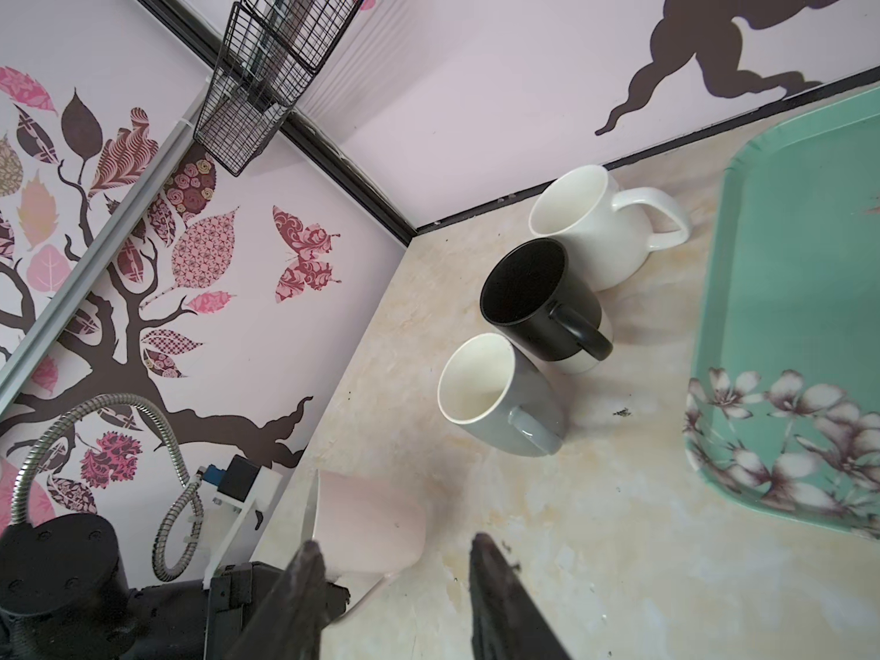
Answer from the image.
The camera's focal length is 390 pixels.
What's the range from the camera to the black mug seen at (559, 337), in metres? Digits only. 0.332
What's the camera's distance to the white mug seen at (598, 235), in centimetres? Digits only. 35.5
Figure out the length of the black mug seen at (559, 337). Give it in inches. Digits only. 4.9
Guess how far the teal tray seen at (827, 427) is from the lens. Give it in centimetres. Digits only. 22.8
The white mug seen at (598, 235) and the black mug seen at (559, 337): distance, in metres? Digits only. 0.100
